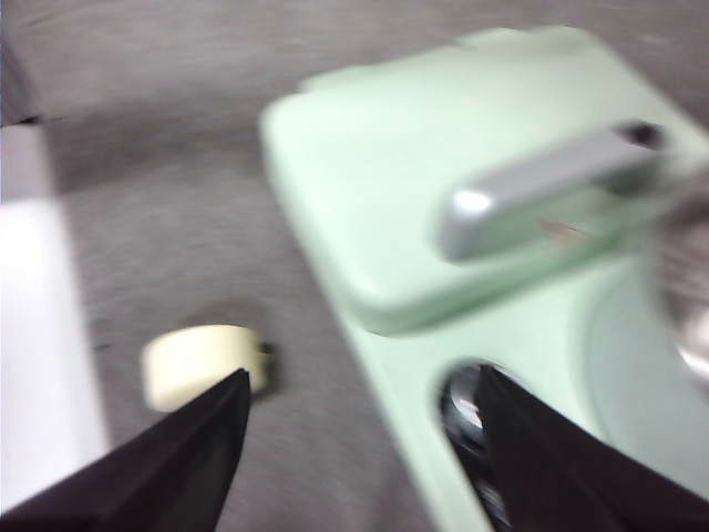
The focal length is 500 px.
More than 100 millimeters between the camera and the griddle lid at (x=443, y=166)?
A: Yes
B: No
A
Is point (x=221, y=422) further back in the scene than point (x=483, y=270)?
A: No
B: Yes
A
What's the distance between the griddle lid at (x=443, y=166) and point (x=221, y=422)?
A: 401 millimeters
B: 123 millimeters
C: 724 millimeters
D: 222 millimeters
D
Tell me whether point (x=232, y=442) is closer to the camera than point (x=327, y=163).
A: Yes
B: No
A
